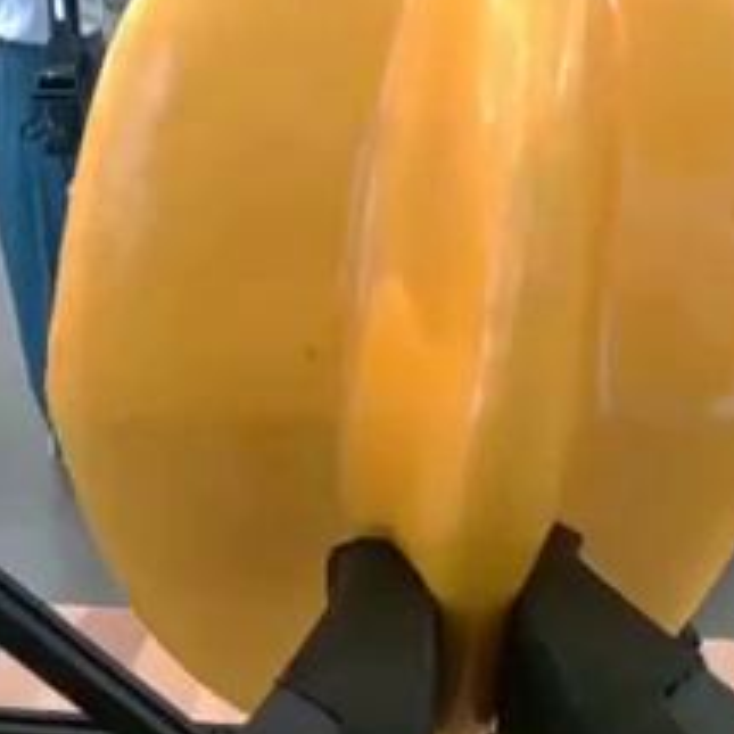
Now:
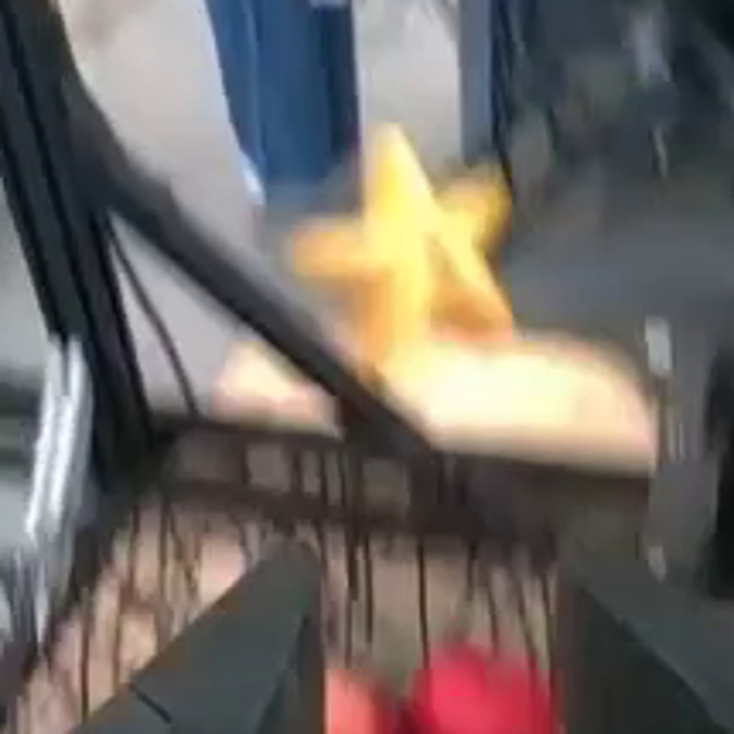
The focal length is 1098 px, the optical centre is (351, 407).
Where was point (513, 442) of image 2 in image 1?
hidden
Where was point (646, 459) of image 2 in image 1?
out of view
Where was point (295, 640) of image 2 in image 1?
on the gripper
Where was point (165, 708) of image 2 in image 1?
on the gripper
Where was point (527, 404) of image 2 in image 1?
hidden
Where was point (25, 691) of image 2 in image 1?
out of view
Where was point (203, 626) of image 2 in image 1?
on the gripper
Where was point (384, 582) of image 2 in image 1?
out of view
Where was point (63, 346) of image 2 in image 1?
out of view
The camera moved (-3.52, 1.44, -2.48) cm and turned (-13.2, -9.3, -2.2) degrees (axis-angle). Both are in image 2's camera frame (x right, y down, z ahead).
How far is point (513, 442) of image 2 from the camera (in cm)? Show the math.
Match in image 1: hidden, so can't triangulate
Depth by eye ~ 66.5 cm
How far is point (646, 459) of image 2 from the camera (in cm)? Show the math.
Match in image 1: out of view, so can't triangulate
Depth by eye ~ 62.5 cm
